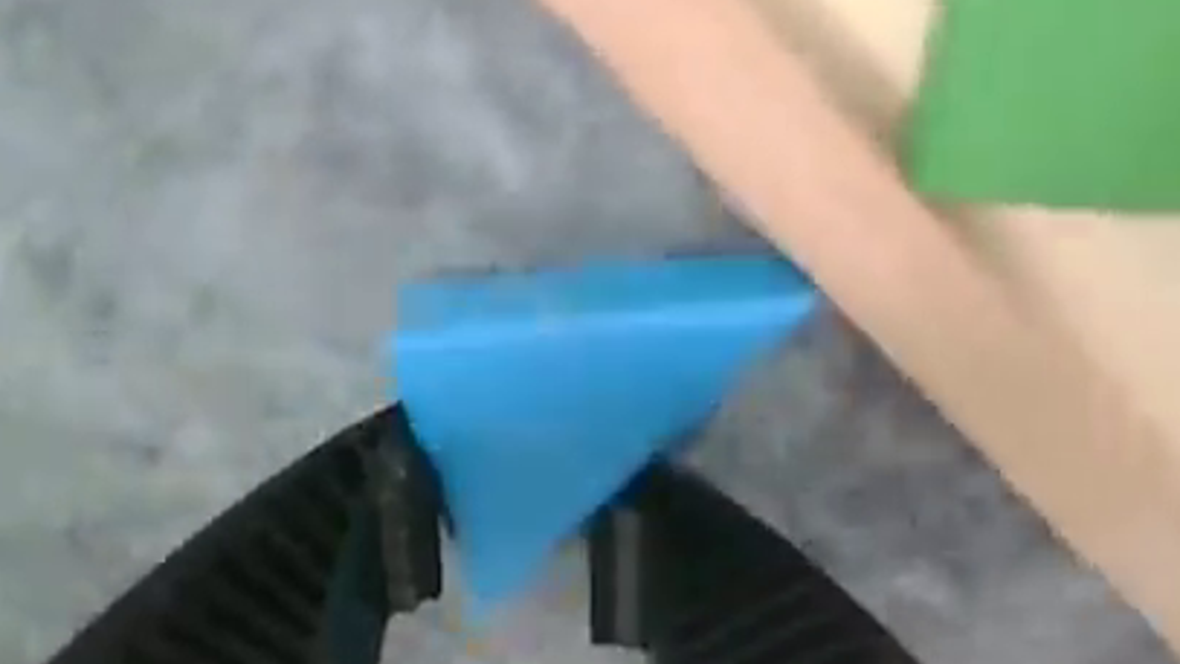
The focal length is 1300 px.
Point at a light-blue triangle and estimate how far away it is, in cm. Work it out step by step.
Position in the image: (546, 381)
Endpoints: (489, 275), (654, 454)
Size in the image = √((654 − 489)² + (454 − 275)²) = 243 px
True size ≈ 2.1 cm
Distance = focal length × true size / size in the image = 1300 × 2.1 / 243 = 11.2 cm
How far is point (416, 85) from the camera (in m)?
0.10
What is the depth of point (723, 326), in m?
0.10
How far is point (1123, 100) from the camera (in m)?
0.09
